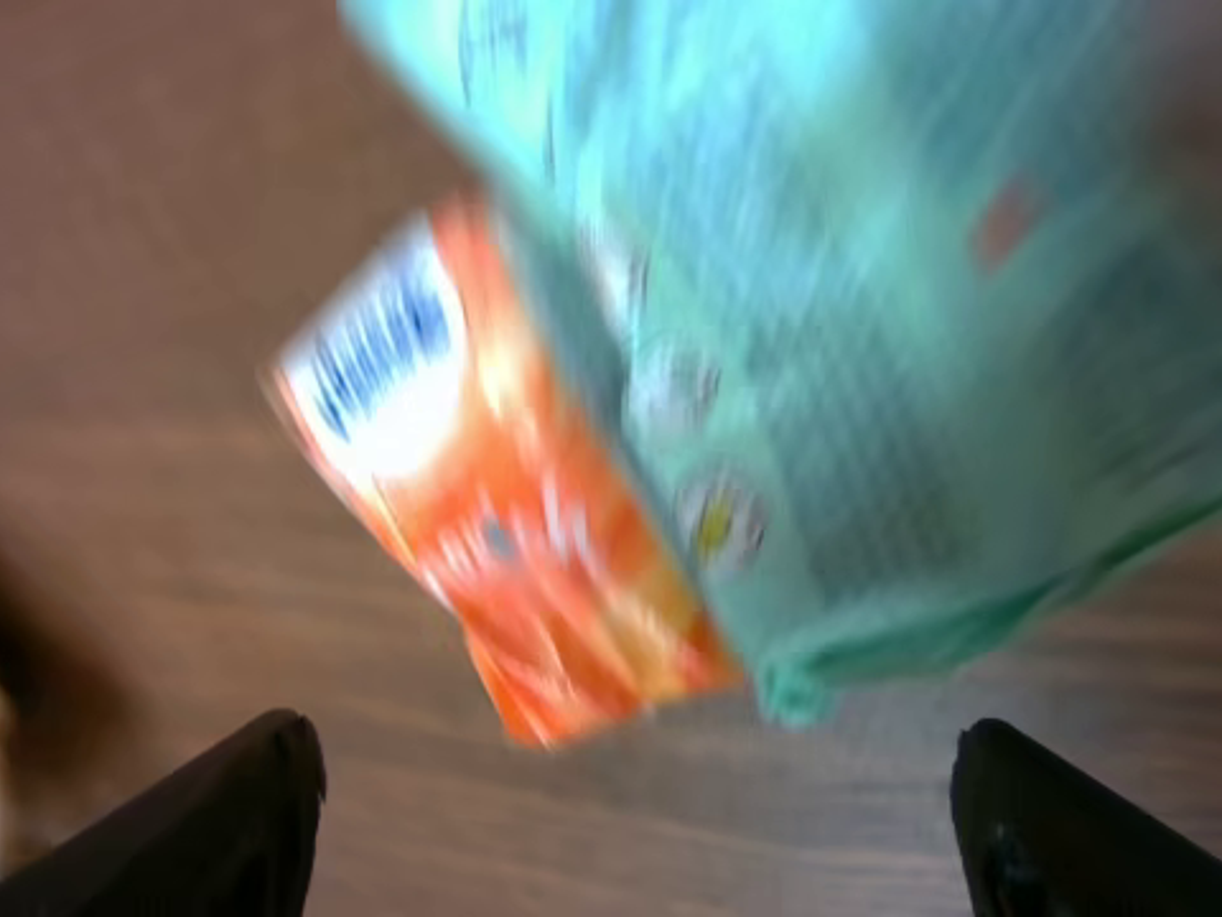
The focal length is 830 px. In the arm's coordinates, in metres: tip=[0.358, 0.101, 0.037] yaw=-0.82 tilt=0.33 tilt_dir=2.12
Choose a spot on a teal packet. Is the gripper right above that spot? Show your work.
Teal packet: at (1065, 340)
Spot straight below the gripper: (702, 657)
Gap right in the picture ≈ 0.041 m
Gap up in the picture ≈ 0.044 m
Picture right, in the arm's axes = (cos(yaw), sin(yaw)) = (cos(-0.82), sin(-0.82)) = (0.682, -0.731)
Picture up, in the arm's axes = (-sin(yaw), cos(yaw)) = (0.731, 0.682)
Move = gap right × picture right + gap up × picture up = 0.041 × (0.682, -0.731) + 0.044 × (0.731, 0.682) = (0.060, 0.000) m
Goal = tip + move = (0.358, 0.101) + (0.060, 0.000) = (0.418, 0.101) m
Distance to move = √(0.060² + 0.000²) = 0.060 m
Lined up (within 0.02 m)? 0.060 ≥ 0.02, so no
